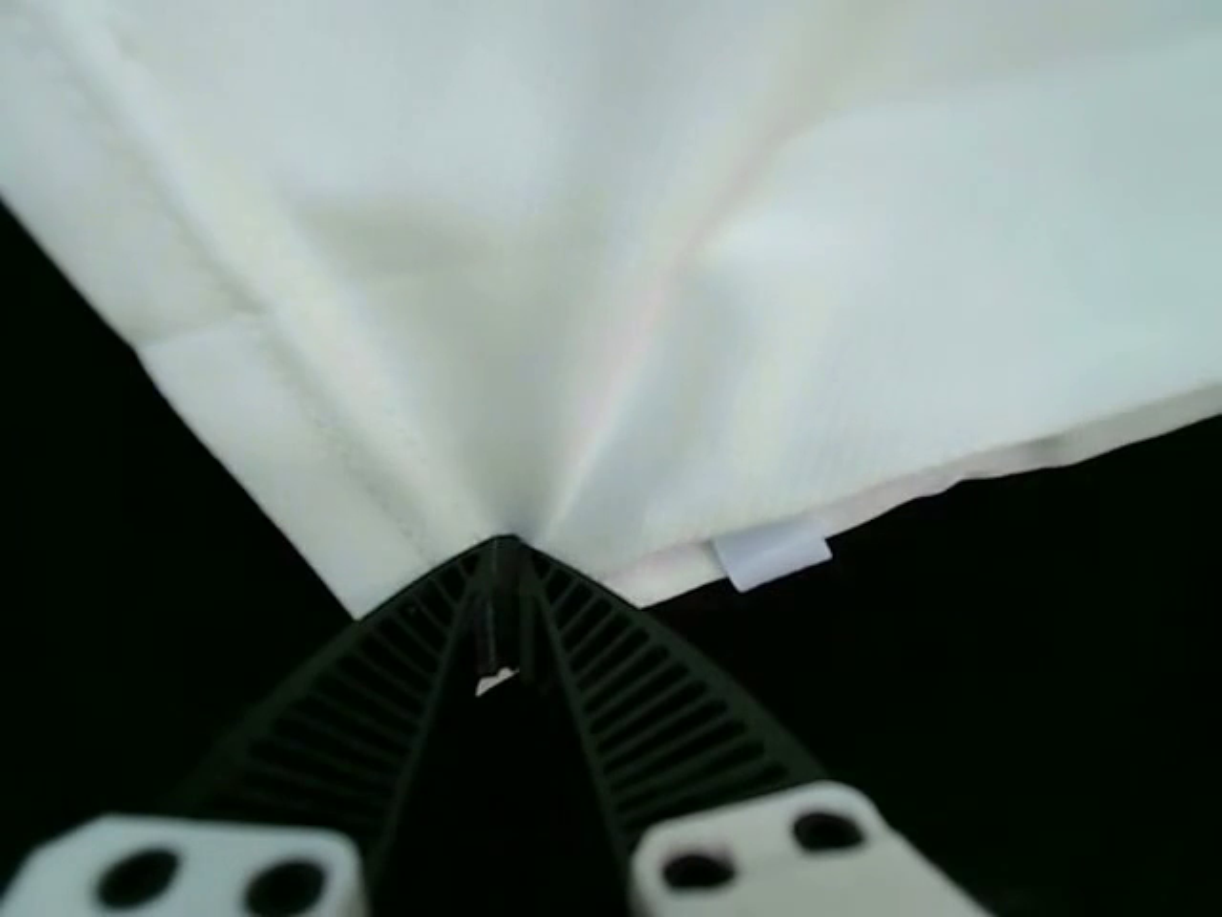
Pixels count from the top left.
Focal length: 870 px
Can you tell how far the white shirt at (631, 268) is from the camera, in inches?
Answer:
5.6 inches
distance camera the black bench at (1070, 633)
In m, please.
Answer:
0.166 metres
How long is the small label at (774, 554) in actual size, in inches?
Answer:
0.8 inches
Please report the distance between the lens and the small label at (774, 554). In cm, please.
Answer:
15.9 centimetres
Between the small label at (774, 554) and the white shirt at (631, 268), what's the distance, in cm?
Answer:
5.9 centimetres
